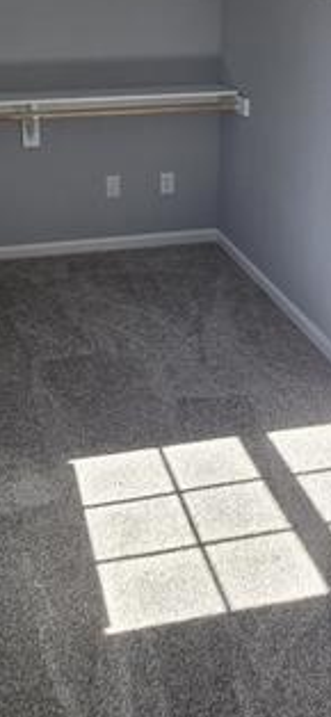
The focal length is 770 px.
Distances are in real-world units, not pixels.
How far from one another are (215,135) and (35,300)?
132 centimetres

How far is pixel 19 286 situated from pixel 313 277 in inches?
55.1

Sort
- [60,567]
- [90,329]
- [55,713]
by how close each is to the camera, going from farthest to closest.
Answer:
[90,329]
[60,567]
[55,713]

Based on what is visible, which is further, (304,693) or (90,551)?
(90,551)

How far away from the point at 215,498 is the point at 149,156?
2.10 m

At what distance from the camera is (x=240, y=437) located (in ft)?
8.88

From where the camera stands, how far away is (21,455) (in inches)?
103

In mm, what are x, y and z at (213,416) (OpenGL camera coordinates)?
(162, -175, -2808)

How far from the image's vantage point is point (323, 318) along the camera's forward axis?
3170 millimetres

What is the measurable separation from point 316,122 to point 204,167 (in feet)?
3.97

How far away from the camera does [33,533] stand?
7.59 ft

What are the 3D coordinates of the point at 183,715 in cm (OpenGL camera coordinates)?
(3, -70, -186)

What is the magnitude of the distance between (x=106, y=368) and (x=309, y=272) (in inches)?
36.0

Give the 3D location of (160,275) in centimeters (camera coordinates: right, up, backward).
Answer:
(-2, 42, -384)

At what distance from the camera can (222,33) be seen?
374cm

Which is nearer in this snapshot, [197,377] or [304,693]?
[304,693]

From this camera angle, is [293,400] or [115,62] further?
[115,62]

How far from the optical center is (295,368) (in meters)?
3.08

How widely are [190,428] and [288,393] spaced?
42cm

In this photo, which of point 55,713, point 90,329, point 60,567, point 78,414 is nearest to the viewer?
point 55,713

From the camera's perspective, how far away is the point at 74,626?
2.04 meters

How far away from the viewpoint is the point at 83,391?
294cm

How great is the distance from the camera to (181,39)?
146 inches
